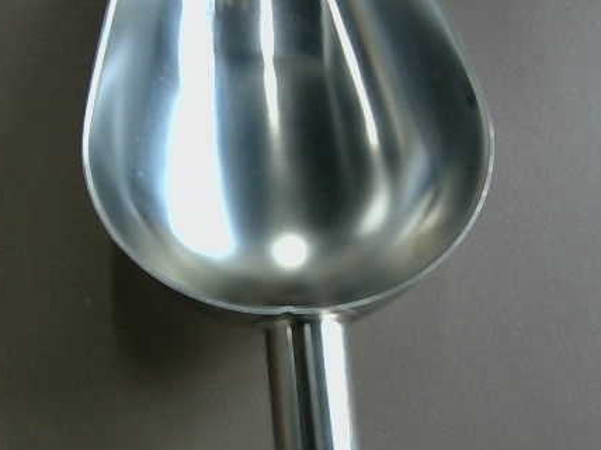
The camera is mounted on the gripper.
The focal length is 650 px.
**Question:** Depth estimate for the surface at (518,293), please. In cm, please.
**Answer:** About 19.5 cm.

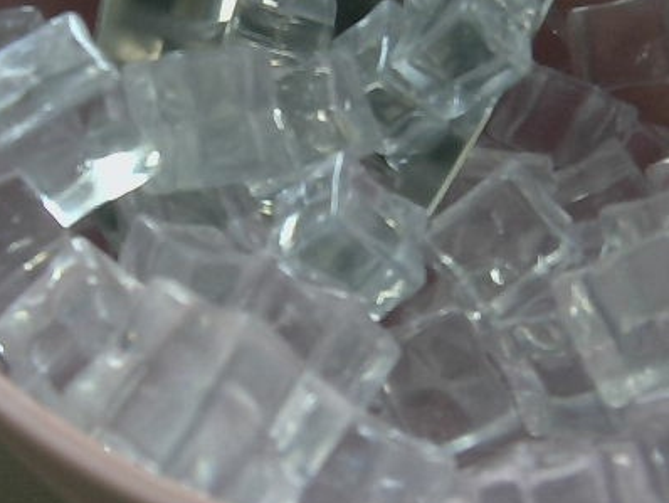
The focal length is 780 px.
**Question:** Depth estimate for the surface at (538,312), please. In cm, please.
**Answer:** About 17.3 cm.

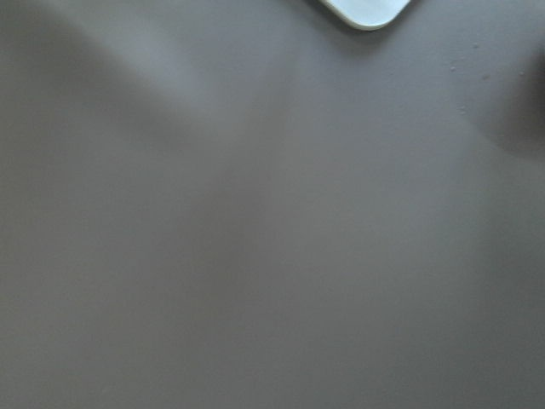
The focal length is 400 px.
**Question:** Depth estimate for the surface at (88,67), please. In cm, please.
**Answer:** About 33.8 cm.

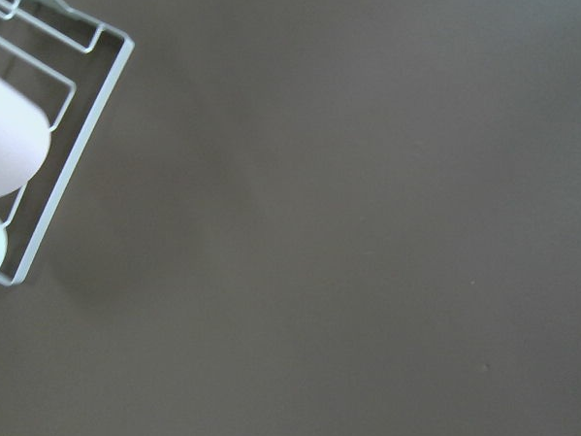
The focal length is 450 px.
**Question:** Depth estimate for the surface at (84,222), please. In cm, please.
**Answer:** About 35.9 cm.

